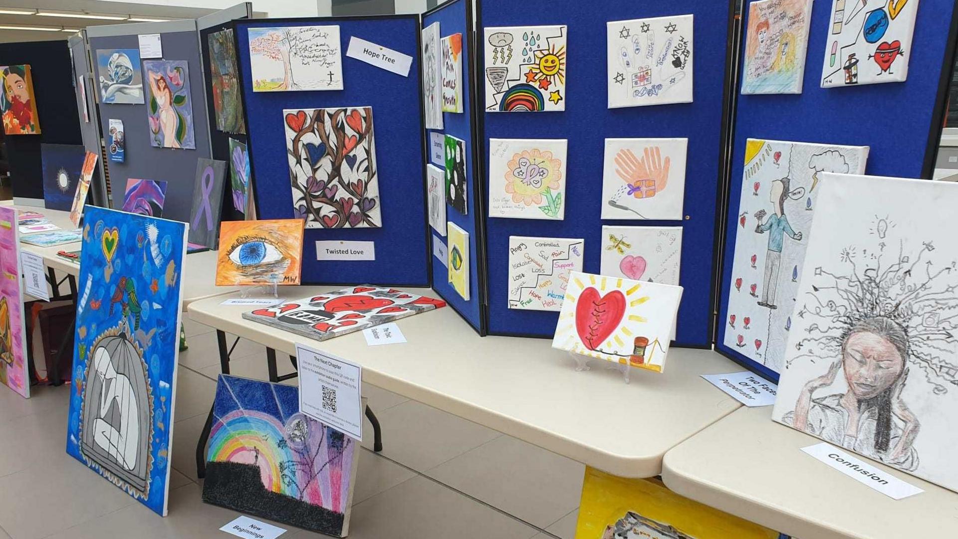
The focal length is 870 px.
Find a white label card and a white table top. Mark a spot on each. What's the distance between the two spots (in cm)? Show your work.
White label card: pixel (862, 471), depth ~ 145.7 cm
White table top: pixel (518, 386), depth ~ 182.0 cm
Offset in the image plane ~ 56.7 cm
Depth offset = 182.0 - 145.7 = 36.3 cm
Straight-line distance = sqrt(offset in the image plane**2 + depth offset**2) = sqrt(56.7**2 + 36.3**2) = 67.3 cm
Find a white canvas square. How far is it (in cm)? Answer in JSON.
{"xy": [649, 61], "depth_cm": 185.0}
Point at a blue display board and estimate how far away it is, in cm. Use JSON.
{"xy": [388, 151], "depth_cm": 251.2}
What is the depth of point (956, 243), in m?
1.380
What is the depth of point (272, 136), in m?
2.549
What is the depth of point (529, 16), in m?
1.924
